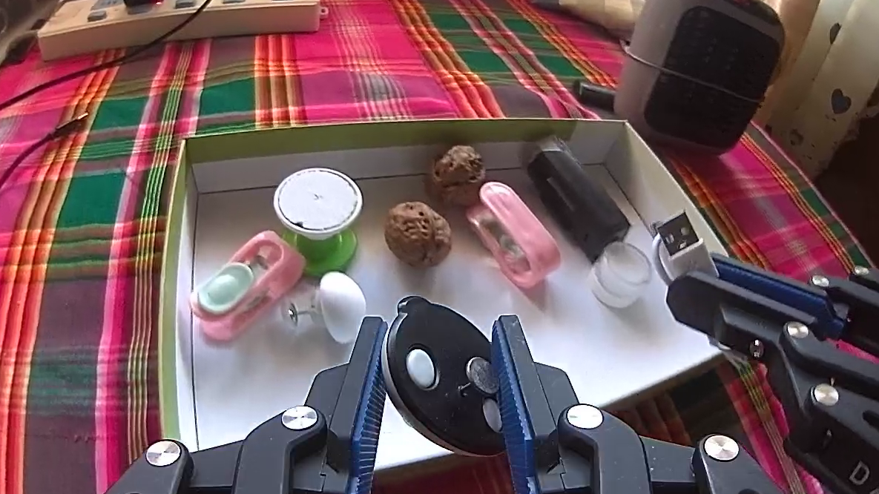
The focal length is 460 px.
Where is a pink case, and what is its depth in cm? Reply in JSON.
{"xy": [527, 253], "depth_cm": 18.7}
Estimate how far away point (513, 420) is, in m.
0.08
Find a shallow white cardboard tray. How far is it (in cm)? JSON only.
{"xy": [217, 390], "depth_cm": 14.1}
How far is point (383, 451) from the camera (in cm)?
14.1
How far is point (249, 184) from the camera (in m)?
0.20
